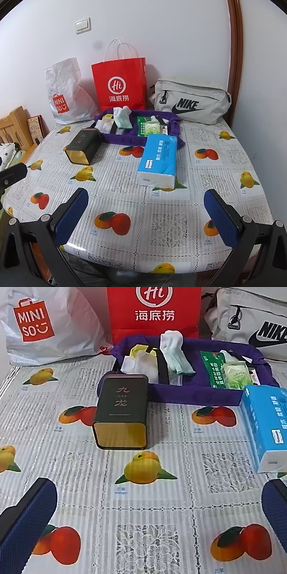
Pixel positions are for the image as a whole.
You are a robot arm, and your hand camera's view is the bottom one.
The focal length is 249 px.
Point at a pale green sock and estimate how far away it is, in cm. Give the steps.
Position in the image: (176, 356)
Endpoints: (167, 330), (182, 375)
Size in the image = sqrt((182 - 167)^2 + (375 - 330)^2) = 47 px
Real size ≈ 9.8 cm
Distance = focal length * real size / size in the image = 249 * 9.8 / 47 = 51.9 cm
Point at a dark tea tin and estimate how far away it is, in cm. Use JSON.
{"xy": [121, 412], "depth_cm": 36.1}
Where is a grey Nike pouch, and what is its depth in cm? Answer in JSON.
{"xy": [268, 324], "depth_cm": 56.7}
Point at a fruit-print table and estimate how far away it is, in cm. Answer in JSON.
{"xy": [147, 493], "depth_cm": 32.8}
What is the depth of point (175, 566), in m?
0.252
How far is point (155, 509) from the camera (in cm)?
31.1
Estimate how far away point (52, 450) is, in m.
0.381
